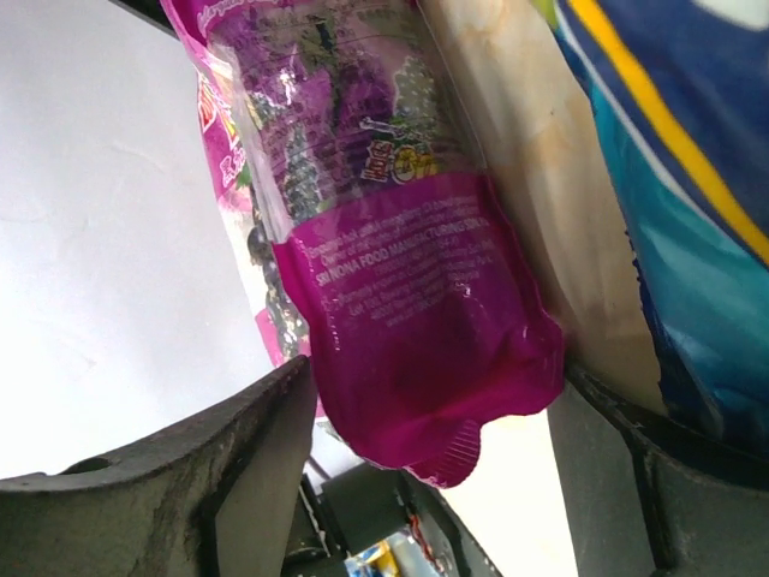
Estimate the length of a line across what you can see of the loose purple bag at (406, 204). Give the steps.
True size: about 5.5 cm
Endpoints: (275, 256), (485, 173)
Apparent size = sqrt((485 - 275)^2 + (256 - 173)^2) = 226 px
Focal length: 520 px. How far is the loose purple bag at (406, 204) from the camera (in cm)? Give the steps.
Distance from the camera = focal length * true size / apparent size = 520 * 5.5 / 226 = 12.7 cm
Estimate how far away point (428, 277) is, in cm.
11.9
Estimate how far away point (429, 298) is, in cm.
11.8
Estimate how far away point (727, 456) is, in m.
0.078
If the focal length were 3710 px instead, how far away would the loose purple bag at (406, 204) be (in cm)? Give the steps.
Distance from the camera = focal length * true size / apparent size = 3710 * 5.5 / 226 = 90.3 cm
